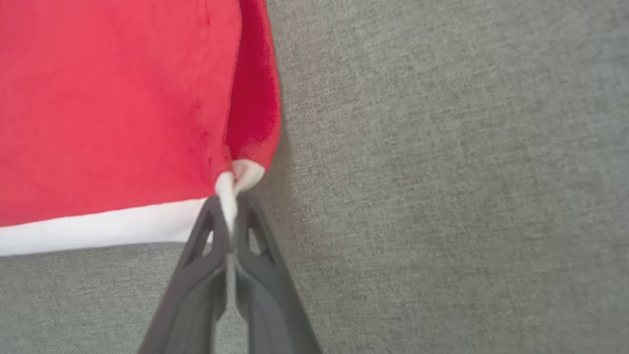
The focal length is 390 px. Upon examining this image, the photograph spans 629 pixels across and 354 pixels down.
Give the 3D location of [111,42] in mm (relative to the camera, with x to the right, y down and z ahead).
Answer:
(-89, -60, 160)

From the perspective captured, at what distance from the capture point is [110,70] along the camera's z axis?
0.516 ft

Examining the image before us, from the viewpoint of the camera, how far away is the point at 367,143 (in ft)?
0.414

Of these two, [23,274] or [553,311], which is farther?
[23,274]

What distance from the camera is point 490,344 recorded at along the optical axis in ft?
0.371

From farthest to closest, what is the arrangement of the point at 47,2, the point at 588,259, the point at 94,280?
the point at 47,2 > the point at 94,280 > the point at 588,259

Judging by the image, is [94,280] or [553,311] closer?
[553,311]

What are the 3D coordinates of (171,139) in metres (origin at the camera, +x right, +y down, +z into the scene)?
(-0.055, -0.015, 0.143)

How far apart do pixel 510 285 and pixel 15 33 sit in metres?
0.235

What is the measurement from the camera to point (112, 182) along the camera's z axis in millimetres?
144

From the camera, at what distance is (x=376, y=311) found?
120 millimetres

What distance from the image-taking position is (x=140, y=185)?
0.465ft

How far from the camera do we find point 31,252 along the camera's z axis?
0.149 m

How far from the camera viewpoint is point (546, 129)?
11.7cm

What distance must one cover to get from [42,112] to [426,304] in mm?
175

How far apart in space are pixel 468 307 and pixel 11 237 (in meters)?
0.176

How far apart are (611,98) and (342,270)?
0.085 metres
